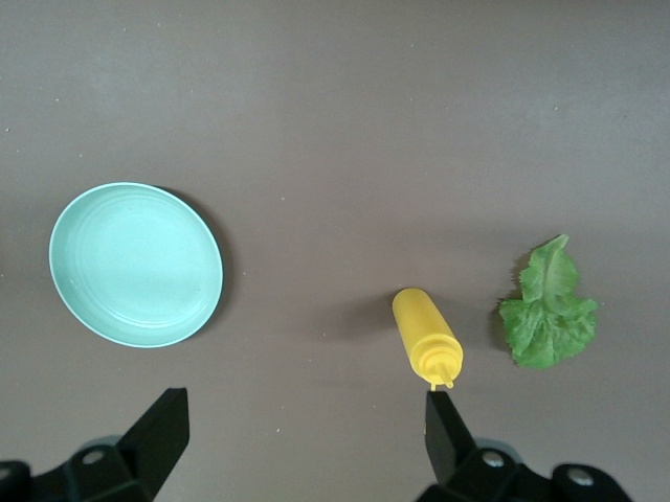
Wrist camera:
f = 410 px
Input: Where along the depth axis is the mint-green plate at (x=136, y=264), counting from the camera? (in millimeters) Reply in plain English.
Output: From the lens, the mint-green plate at (x=136, y=264) is about 482 mm away.
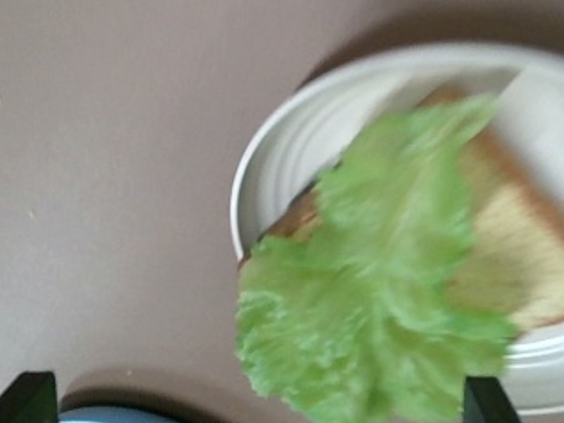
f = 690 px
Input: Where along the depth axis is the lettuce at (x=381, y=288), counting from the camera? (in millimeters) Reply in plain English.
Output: From the lens, the lettuce at (x=381, y=288) is about 276 mm away.
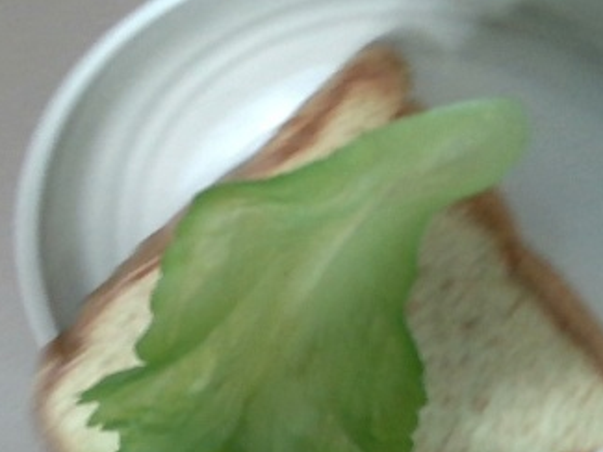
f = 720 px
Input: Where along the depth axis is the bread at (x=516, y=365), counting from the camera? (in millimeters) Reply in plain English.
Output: From the lens, the bread at (x=516, y=365) is about 163 mm away.
